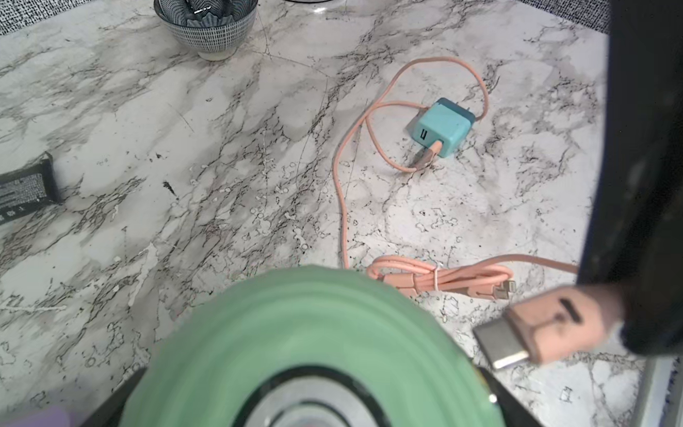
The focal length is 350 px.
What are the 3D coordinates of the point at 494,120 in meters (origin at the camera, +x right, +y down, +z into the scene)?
(0.157, -0.092, 0.377)

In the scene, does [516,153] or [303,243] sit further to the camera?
[516,153]

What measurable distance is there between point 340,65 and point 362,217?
19.6cm

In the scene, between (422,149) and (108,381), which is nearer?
(108,381)

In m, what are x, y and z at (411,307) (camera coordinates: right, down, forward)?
(0.014, 0.018, 0.075)

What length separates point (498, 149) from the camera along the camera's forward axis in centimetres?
35.5

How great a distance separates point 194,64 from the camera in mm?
373

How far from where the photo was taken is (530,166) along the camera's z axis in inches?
13.68

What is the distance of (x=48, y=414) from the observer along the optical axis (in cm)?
17.3

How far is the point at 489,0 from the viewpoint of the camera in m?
0.51

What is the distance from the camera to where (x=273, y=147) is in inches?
12.67

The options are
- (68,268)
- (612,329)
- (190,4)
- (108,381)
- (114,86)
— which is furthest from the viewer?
(190,4)

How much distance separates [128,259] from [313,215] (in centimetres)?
14.8

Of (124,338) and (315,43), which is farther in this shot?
(315,43)

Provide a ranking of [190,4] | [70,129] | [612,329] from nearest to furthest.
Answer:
[612,329], [70,129], [190,4]

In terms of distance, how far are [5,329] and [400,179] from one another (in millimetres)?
315

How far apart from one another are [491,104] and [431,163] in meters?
0.12

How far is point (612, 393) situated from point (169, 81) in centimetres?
44.8

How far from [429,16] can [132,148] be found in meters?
0.41

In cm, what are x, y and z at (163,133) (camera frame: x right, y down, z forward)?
(-17.4, -7.3, 31.5)

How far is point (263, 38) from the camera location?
413 millimetres

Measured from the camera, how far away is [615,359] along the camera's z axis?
0.863ft

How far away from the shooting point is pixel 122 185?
0.28 metres
